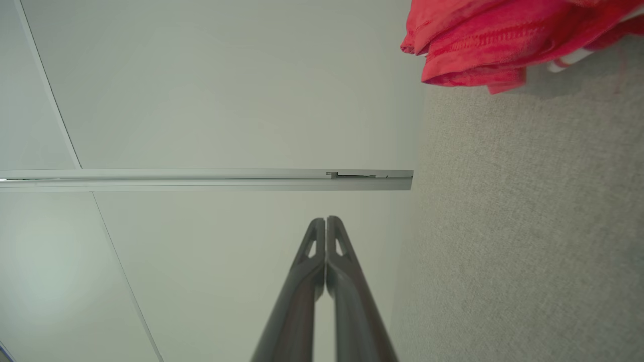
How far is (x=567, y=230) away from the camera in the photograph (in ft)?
0.435

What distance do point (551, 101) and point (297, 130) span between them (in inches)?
23.83

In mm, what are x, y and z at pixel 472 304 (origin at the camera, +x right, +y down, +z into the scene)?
(138, 95, 217)

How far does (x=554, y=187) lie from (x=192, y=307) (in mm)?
1171

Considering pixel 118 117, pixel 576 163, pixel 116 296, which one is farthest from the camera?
pixel 116 296

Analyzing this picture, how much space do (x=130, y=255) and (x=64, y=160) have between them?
37.6 cm

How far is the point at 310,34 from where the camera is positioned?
60.1 centimetres

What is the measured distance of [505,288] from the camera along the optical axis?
179mm

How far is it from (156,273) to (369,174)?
868 mm

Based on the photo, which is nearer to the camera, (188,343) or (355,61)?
(355,61)

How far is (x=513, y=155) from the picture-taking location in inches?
6.87

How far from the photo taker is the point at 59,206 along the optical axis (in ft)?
2.716

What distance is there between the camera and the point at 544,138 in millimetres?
149

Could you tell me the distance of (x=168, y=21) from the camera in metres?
0.594

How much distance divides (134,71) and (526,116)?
32.93 inches

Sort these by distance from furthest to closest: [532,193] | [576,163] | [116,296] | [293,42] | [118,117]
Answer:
[116,296]
[118,117]
[293,42]
[532,193]
[576,163]

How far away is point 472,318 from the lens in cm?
21.7

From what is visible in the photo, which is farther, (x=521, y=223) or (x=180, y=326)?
(x=180, y=326)

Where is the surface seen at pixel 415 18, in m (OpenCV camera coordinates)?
(0.078, -0.145, 0.195)

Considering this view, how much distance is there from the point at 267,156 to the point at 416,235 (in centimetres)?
50.5

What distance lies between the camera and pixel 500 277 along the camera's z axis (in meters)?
0.185

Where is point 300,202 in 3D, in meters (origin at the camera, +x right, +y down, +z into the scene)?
(-0.059, 0.011, 0.797)

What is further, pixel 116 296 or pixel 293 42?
pixel 116 296
